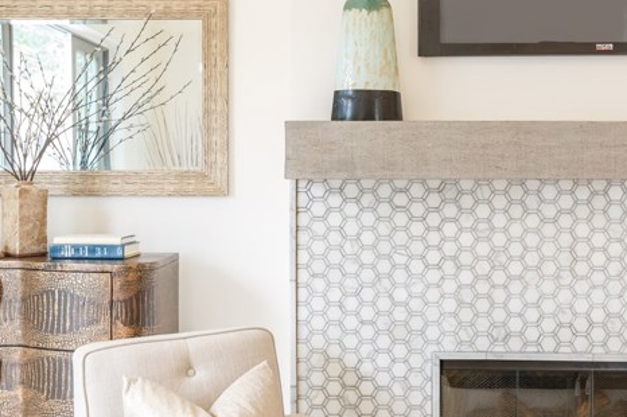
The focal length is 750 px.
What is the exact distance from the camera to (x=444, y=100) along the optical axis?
2.39m

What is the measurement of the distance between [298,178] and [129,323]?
64 centimetres

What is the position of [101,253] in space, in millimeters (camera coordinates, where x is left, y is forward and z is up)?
(635, 2264, -135)

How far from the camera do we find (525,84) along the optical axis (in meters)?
2.37

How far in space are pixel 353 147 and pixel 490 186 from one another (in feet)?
1.56

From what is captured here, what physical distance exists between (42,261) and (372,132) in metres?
1.04

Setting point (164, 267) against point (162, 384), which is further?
point (164, 267)

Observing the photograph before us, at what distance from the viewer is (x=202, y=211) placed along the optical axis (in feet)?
8.31

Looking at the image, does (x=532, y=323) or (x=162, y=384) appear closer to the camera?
(x=162, y=384)

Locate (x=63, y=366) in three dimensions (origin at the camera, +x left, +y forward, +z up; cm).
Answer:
(72, 217, -45)

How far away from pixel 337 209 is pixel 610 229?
2.79 feet

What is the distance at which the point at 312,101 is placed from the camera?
2.43 m

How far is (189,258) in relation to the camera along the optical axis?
2544 millimetres

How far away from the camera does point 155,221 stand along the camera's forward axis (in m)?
2.54

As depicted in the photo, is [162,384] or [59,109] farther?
[59,109]

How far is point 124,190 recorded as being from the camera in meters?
2.52

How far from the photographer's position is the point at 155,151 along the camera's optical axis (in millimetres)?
2530

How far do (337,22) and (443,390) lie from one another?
1228mm

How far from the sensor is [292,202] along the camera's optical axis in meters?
2.34

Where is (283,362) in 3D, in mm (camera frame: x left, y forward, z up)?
(100, 2496, -512)

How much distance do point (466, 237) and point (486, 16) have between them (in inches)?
27.5
